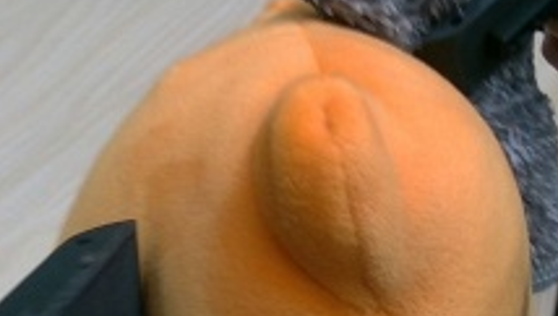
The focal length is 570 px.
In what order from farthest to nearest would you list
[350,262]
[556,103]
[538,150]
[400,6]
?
[556,103]
[538,150]
[400,6]
[350,262]

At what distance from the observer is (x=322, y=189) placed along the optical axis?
0.241ft

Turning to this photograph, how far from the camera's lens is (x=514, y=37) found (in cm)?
14.3

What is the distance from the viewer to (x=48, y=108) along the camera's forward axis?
0.30 meters

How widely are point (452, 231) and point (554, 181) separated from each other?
4.25 inches

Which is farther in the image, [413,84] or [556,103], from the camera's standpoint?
[556,103]

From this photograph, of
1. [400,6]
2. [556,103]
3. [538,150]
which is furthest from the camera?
[556,103]

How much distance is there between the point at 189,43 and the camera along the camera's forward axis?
363mm

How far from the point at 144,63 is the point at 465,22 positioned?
23.9 cm

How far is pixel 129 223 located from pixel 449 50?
0.286ft

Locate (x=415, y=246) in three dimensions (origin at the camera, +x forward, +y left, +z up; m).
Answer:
(0.075, -0.019, -0.012)

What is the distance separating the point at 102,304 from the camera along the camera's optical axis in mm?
74

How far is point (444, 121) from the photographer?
0.08 meters

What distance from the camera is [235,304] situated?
0.265 feet

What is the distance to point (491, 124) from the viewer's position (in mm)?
157

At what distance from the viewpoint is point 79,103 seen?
0.30 metres

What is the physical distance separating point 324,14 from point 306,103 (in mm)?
66

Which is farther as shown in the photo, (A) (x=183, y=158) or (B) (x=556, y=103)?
(B) (x=556, y=103)

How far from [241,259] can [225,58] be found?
0.04 meters

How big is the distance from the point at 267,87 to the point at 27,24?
30.3 centimetres

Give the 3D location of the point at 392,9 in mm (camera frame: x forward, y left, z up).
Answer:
(133, -26, 34)

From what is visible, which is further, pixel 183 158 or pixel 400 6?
pixel 400 6

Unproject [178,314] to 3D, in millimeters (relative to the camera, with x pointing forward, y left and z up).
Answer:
(86, 15, -24)
